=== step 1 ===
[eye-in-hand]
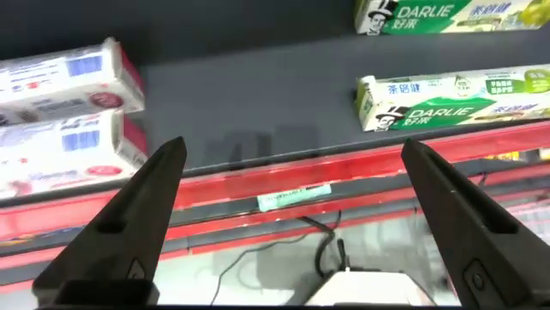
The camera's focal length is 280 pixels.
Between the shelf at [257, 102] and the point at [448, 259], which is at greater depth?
the shelf at [257, 102]
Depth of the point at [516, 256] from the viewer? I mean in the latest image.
7.0 cm
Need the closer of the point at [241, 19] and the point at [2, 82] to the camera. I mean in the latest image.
the point at [2, 82]
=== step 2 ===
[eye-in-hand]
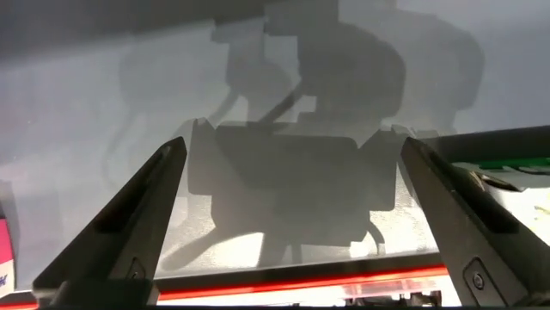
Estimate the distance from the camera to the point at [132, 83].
15.4 cm
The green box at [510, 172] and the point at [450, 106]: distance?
4.2 cm
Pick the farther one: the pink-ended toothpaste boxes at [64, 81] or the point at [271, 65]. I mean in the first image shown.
the point at [271, 65]
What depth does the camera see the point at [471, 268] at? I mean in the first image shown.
8.3 cm
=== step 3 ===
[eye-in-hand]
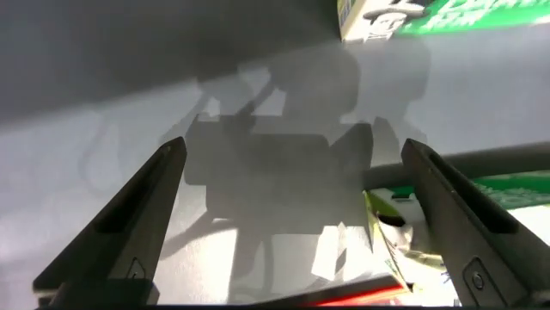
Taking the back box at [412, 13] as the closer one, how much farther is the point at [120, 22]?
3.6 cm
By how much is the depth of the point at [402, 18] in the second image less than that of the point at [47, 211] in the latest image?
2.5 cm
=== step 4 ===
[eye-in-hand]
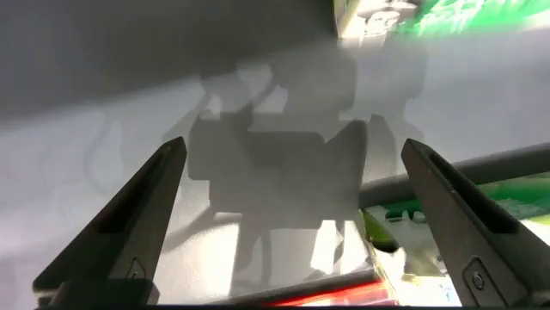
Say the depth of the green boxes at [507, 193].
15.2 cm
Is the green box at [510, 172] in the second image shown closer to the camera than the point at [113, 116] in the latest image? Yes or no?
yes
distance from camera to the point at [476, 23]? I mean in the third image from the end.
13.9 cm
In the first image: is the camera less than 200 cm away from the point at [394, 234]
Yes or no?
yes
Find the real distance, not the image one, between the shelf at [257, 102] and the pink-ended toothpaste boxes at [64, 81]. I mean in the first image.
17.9 cm
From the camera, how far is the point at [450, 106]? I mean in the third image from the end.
14.3 cm
